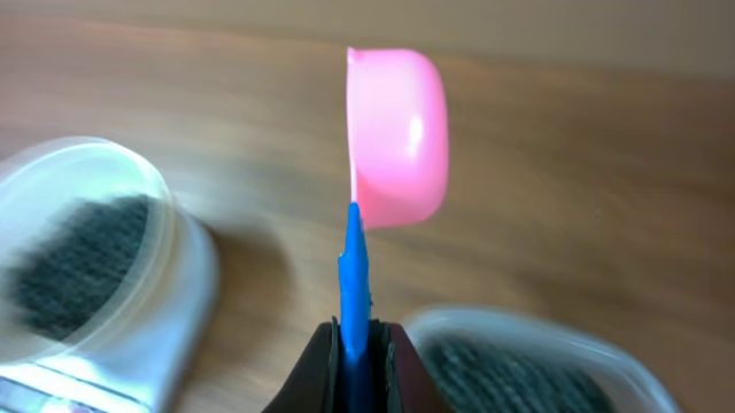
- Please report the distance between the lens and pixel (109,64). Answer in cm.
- 49.8cm
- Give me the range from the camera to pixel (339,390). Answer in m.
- 0.075m
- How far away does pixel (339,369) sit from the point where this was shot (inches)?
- 3.0in
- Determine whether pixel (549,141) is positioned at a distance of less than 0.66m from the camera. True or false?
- True
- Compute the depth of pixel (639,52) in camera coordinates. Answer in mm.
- 363mm
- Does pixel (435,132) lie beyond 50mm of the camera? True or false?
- True
